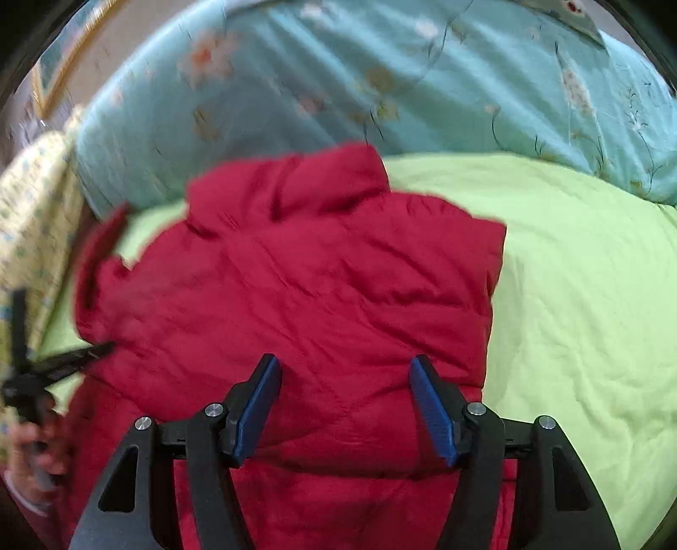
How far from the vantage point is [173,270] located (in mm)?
203

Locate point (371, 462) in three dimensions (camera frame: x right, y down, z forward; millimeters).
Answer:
(15, 89, 113)

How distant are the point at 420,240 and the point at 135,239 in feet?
1.721

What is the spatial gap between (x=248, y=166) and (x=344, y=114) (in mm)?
141

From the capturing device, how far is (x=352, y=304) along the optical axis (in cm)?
15.9

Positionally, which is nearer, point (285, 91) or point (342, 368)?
point (342, 368)

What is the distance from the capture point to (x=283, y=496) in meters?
0.115

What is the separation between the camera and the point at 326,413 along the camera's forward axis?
124 millimetres

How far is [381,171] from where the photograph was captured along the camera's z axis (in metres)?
0.257

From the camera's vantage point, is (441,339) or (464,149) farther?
(464,149)

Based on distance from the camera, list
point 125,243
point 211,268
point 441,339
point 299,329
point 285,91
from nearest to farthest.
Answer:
point 441,339
point 299,329
point 211,268
point 285,91
point 125,243

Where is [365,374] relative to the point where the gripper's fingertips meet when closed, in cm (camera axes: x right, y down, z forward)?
(1.1, 0.8, 0.3)

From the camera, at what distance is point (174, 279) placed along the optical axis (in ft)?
0.639

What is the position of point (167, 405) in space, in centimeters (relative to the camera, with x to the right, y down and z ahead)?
(-12.6, 8.3, 14.4)

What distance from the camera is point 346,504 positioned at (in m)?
0.106

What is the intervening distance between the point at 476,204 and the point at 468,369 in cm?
19.8

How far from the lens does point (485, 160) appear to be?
0.884 feet

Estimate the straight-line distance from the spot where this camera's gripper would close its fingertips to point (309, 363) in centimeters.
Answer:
2.3

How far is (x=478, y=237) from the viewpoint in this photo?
16.2 cm

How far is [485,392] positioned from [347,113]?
1.115 feet

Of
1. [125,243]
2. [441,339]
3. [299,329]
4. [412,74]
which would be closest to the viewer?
[441,339]

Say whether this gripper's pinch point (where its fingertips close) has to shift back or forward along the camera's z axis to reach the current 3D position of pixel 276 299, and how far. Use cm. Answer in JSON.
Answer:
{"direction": "forward", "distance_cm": 4.3}

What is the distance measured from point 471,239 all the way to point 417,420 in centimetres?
12.0

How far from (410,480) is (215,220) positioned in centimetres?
30.8

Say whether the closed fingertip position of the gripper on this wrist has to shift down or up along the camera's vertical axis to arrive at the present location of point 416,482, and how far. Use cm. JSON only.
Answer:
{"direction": "down", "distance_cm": 6.6}

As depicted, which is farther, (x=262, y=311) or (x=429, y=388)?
(x=262, y=311)

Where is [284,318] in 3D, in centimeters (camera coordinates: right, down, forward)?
(-3.7, 1.8, 16.3)
